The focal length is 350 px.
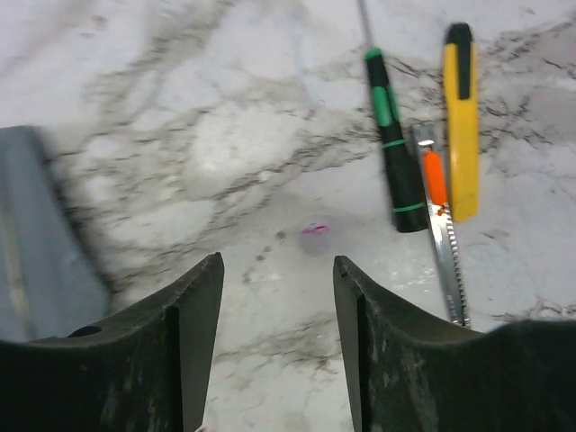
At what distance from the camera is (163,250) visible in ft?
0.745

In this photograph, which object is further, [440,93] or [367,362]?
[440,93]

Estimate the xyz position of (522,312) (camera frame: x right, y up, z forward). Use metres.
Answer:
(0.136, -0.055, 0.205)

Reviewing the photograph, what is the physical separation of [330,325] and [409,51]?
165 millimetres

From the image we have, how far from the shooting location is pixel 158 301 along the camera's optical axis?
0.318 feet

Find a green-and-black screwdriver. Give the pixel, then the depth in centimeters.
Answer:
(393, 148), 18.7 centimeters

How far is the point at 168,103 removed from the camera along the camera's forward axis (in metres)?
0.211

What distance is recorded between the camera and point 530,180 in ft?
0.632

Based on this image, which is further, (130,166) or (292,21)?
(130,166)

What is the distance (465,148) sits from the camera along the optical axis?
0.186m

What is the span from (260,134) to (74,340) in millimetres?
159

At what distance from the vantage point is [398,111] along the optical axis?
186 mm

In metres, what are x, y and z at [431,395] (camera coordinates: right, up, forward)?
(0.021, -0.027, 0.053)

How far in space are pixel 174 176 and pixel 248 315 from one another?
100 millimetres

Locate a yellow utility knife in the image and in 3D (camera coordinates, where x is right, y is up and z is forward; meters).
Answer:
(461,117), at (0.090, 0.053, 0.184)

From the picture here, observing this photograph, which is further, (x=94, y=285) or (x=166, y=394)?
(x=94, y=285)

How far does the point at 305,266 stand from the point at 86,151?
0.157 m

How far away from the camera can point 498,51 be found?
0.605ft

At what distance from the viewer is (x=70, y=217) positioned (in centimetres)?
23.2

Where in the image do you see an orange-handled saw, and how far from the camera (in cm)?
(439,216), 19.4 cm
